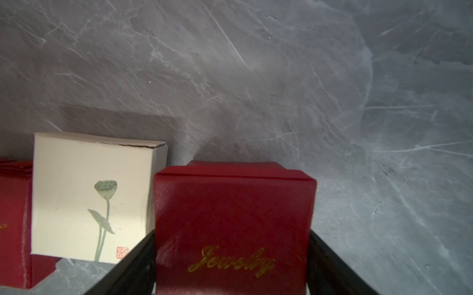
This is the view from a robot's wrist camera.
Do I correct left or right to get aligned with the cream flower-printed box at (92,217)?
left
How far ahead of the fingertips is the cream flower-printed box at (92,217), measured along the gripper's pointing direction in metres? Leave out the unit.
0.024
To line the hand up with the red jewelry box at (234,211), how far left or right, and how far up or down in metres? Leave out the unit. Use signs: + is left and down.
(-0.001, -0.023)
